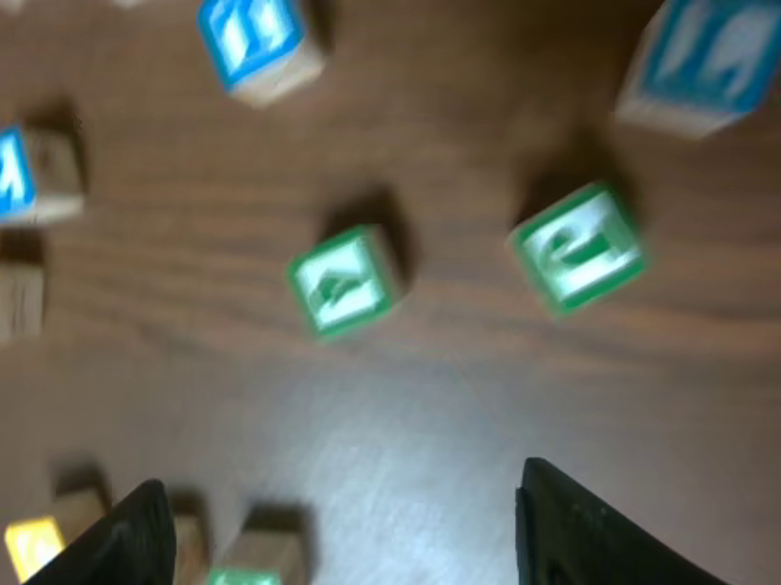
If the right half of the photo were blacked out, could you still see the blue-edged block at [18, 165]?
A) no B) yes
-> B) yes
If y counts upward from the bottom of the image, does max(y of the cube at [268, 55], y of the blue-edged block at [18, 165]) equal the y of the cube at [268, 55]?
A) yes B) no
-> A) yes
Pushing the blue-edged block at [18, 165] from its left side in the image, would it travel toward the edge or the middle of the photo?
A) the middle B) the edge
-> A) the middle
